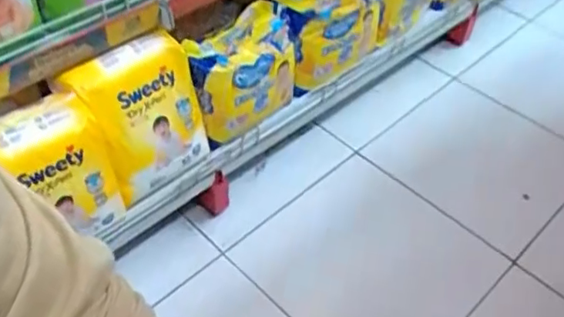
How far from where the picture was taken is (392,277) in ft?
4.535

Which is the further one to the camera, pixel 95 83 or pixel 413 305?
pixel 413 305

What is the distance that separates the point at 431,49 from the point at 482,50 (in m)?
0.234

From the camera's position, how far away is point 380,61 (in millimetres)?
1332

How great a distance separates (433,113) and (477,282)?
43.4 centimetres

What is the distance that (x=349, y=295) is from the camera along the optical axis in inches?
56.39

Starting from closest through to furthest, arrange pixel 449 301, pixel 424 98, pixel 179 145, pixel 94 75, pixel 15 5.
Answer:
1. pixel 15 5
2. pixel 94 75
3. pixel 179 145
4. pixel 449 301
5. pixel 424 98

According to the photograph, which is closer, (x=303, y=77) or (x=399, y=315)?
(x=303, y=77)

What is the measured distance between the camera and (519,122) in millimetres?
1374

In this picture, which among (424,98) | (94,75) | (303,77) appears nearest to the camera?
(94,75)

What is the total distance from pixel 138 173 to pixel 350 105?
0.618 metres

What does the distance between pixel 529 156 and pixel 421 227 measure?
1.000 feet

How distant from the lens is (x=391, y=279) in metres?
1.384

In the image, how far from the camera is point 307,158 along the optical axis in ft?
4.352

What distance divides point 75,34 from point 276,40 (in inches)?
14.06

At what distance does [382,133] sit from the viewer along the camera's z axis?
140.6cm

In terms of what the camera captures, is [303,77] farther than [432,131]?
No

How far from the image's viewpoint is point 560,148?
1307 mm

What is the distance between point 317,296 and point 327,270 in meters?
0.077

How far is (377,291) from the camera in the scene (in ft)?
4.589

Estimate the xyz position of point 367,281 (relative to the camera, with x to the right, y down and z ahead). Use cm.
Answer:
(20.9, 30.4, 140.8)

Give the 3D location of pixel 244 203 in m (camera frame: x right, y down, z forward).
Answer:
(-0.090, 0.108, 1.365)

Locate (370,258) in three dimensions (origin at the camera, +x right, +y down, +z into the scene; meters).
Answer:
(0.216, 0.244, 1.390)
